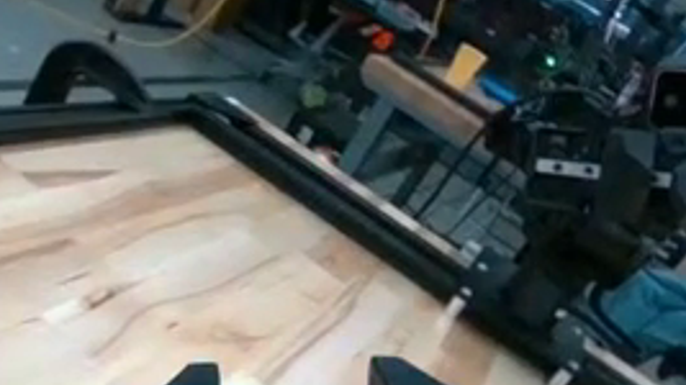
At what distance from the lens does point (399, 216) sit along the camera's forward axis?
95.2 cm

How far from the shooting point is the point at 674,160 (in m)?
0.597

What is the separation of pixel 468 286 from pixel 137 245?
0.337m

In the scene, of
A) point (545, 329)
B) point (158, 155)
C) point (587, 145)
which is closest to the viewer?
point (587, 145)

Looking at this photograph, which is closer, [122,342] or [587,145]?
[122,342]

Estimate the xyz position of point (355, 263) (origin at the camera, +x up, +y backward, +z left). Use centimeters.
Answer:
(-6.2, -73.5, -0.8)

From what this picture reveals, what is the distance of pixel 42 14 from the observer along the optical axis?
13.572 ft

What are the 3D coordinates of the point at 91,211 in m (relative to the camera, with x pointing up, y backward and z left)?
(-0.012, -0.537, 0.168)

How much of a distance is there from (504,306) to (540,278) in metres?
0.040

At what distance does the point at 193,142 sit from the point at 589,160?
351mm

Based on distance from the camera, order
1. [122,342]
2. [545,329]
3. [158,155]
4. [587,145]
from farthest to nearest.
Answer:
[545,329]
[158,155]
[587,145]
[122,342]

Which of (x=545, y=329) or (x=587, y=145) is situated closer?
(x=587, y=145)

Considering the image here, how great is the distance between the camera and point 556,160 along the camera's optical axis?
0.641 m

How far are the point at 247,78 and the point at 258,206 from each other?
4.152 meters

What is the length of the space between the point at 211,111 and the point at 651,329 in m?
1.941

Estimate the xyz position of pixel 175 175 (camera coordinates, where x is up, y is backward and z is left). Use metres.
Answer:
(0.014, -0.683, 0.141)

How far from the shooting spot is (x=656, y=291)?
2.466 metres

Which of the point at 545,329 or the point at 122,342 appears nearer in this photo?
the point at 122,342

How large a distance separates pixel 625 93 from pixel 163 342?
392 mm

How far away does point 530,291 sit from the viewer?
0.764 meters

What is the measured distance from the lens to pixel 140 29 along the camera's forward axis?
4735 millimetres

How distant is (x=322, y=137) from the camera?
2954 mm

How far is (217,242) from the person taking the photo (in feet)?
2.008
